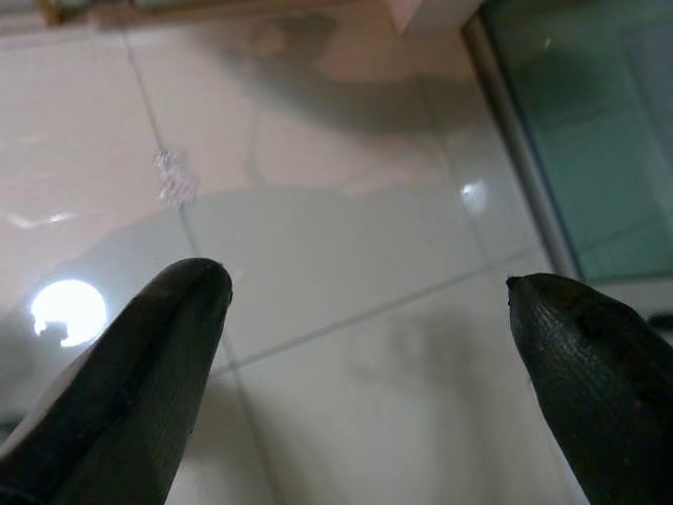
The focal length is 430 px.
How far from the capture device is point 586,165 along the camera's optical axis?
2.873ft

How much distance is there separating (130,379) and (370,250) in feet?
2.517

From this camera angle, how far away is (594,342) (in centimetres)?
6.9

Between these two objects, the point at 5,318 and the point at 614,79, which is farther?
the point at 614,79

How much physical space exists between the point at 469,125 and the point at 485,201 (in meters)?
0.168

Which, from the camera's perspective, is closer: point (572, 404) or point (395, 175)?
point (572, 404)

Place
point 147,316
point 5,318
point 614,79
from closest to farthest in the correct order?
1. point 147,316
2. point 5,318
3. point 614,79

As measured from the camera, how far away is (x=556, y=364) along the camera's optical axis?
7.9cm

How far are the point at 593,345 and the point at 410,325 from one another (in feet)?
2.509

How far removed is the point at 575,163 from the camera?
0.894 metres

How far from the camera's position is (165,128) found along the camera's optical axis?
0.743 meters

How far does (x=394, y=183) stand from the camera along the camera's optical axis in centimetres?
84.7

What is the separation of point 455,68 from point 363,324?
583 millimetres

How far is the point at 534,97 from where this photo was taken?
2.990ft

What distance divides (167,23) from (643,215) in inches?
38.46

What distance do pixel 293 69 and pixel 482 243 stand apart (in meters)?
0.511

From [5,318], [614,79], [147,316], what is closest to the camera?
[147,316]

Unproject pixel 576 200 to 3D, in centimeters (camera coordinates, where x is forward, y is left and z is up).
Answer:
(91.1, -51.5, 10.0)

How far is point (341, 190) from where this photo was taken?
2.704 feet

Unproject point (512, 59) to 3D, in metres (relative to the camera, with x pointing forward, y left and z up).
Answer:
(0.927, -0.384, 0.410)

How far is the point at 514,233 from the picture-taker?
0.886 m

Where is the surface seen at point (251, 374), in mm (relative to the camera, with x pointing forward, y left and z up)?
(716, 144, -215)

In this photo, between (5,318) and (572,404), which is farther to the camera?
(5,318)
